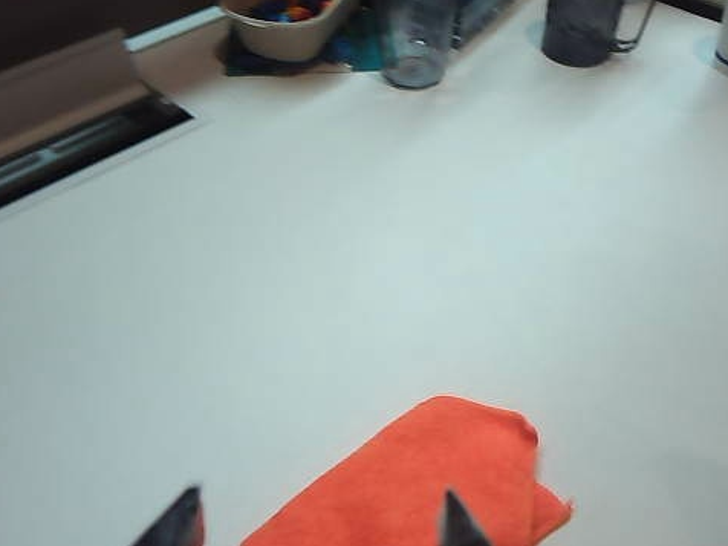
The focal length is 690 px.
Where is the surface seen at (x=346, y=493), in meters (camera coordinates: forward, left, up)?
(0.382, 0.009, -0.119)

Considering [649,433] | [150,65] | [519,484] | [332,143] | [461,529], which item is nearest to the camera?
[461,529]

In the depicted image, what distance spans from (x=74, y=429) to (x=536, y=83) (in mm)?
505

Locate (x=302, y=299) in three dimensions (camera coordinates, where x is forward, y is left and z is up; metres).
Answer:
(0.494, 0.044, -0.018)

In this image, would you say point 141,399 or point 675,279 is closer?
point 141,399

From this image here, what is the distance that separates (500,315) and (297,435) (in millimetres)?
161

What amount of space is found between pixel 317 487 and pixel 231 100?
0.404 meters

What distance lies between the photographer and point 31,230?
545 millimetres

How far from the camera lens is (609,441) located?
1.361 ft

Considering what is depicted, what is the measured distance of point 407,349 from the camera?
46.2 centimetres

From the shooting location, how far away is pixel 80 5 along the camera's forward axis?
2.107ft

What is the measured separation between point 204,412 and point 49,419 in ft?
0.304

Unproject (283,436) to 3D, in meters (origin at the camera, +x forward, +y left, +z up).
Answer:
(0.423, 0.048, -0.098)

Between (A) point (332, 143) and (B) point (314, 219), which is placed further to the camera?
(A) point (332, 143)

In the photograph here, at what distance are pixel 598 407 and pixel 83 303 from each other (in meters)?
0.352

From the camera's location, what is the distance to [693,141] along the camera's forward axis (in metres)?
0.607

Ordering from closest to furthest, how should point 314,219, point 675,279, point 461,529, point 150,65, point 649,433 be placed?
point 461,529 < point 649,433 < point 675,279 < point 314,219 < point 150,65

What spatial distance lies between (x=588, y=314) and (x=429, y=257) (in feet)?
0.395

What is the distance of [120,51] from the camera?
25.55 inches

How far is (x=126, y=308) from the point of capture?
1.614ft

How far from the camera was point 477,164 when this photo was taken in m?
0.590

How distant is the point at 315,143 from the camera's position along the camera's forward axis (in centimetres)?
61.3

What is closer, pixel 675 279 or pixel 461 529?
pixel 461 529
